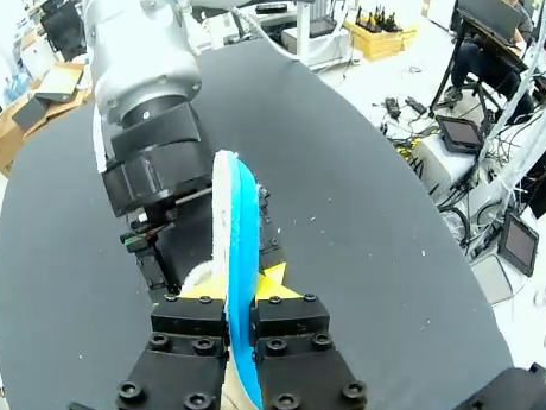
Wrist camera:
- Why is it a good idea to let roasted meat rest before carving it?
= Resting lets the juices settle back through the meat, so less runs out when it is cut.
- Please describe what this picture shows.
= A black gripper holds a thin, blue and whitish item above a dark table, with a robot arm across from it and a cluttered workspace with cables and equipment in the background.
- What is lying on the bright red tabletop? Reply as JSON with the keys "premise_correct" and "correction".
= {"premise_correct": false, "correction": "The tabletop is dark grey, not bright red."}
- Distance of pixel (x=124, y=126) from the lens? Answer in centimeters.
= 16.5
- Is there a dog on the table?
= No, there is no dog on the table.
